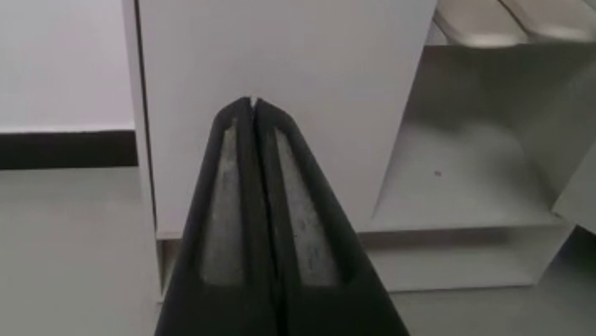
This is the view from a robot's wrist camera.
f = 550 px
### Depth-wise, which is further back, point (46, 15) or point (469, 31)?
point (46, 15)

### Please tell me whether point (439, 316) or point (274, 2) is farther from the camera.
point (439, 316)

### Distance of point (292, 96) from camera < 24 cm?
No.

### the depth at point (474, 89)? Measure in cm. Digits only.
80.4

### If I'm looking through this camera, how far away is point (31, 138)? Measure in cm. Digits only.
73.1

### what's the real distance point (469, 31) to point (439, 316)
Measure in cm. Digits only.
36.4

